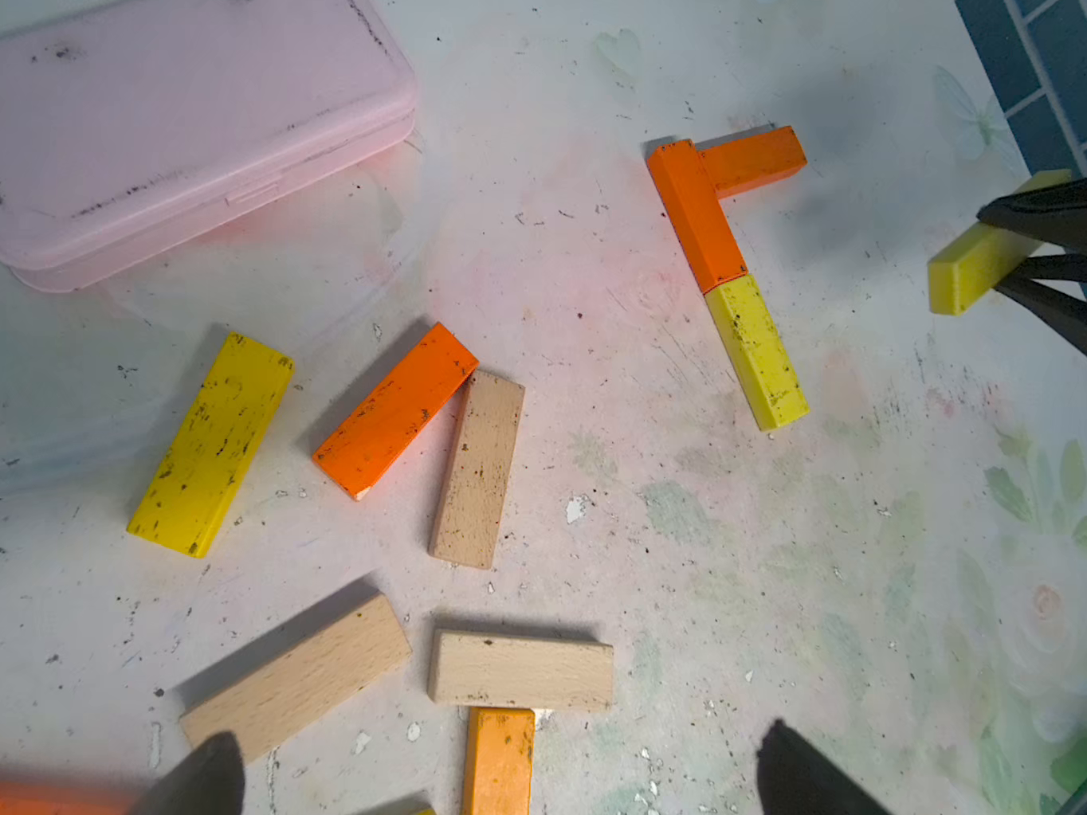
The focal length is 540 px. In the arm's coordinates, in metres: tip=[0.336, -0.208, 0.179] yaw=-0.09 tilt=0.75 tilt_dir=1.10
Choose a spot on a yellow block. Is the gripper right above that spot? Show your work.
Yellow block: pixel (178, 518)
Going straight down, the gripper lands at: (388, 633)
Offset right in the picture ≈ -0.085 m
Offset up in the picture ≈ 0.045 m
Picture right, in the arm's axes = (cos(yaw), sin(yaw)) = (cos(-0.09), sin(-0.09)) = (0.996, -0.090)
Picture up, in the arm's axes = (-sin(yaw), cos(yaw)) = (0.090, 0.996)
Move = offset right × picture right + offset up × picture up = -0.085 × (0.996, -0.090) + 0.045 × (0.090, 0.996) = (-0.081, 0.052) m
New position = tip + move = (0.336, -0.208) + (-0.081, 0.052) = (0.255, -0.156) m
Distance to move = √((-0.081)² + 0.052²) = 0.096 m
Lined up (within 0.02 m)? 0.096 ≥ 0.02, so no
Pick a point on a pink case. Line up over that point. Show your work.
Pink case: pixel (104, 133)
Going straight down, the gripper lands at: (388, 633)
Offset right in the picture ≈ -0.124 m
Offset up in the picture ≈ 0.189 m
Picture right, in the arm's axes = (cos(yaw), sin(yaw)) = (cos(-0.09), sin(-0.09)) = (0.996, -0.090)
Picture up, in the arm's axes = (-sin(yaw), cos(yaw)) = (0.090, 0.996)
Move = offset right × picture right + offset up × picture up = -0.124 × (0.996, -0.090) + 0.189 × (0.090, 0.996) = (-0.106, 0.199) m
New position = tip + move = (0.336, -0.208) + (-0.106, 0.199) = (0.230, -0.009) m
Distance to move = √((-0.106)² + 0.199²) = 0.225 m
Lined up to begin with (within 0.02 m)? 0.225 ≥ 0.02, so no
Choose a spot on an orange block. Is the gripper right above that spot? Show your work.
Orange block: pixel (423, 382)
Going straight down, the gripper lands at: (388, 633)
Offset right in the picture ≈ 0.012 m
Offset up in the picture ≈ 0.107 m
Picture right, in the arm's axes = (cos(yaw), sin(yaw)) = (cos(-0.09), sin(-0.09)) = (0.996, -0.090)
Picture up, in the arm's axes = (-sin(yaw), cos(yaw)) = (0.090, 0.996)
Move = offset right × picture right + offset up × picture up = 0.012 × (0.996, -0.090) + 0.107 × (0.090, 0.996) = (0.022, 0.105) m
New position = tip + move = (0.336, -0.208) + (0.022, 0.105) = (0.358, -0.103) m
Distance to move = √(0.022² + 0.105²) = 0.107 m
Lined up (within 0.02 m)? 0.107 ≥ 0.02, so no
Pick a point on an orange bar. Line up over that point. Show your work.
Orange bar: pixel (678, 170)
Going straight down, the gripper lands at: (388, 633)
Offset right in the picture ≈ 0.165 m
Offset up in the picture ≈ 0.248 m
Picture right, in the arm's axes = (cos(yaw), sin(yaw)) = (cos(-0.09), sin(-0.09)) = (0.996, -0.090)
Picture up, in the arm's axes = (-sin(yaw), cos(yaw)) = (0.090, 0.996)
Move = offset right × picture right + offset up × picture up = 0.165 × (0.996, -0.090) + 0.248 × (0.090, 0.996) = (0.187, 0.232) m
New position = tip + move = (0.336, -0.208) + (0.187, 0.232) = (0.523, 0.024) m
Distance to move = √(0.187² + 0.232²) = 0.298 m
Lined up to begin with (within 0.02 m)? 0.298 ≥ 0.02, so no
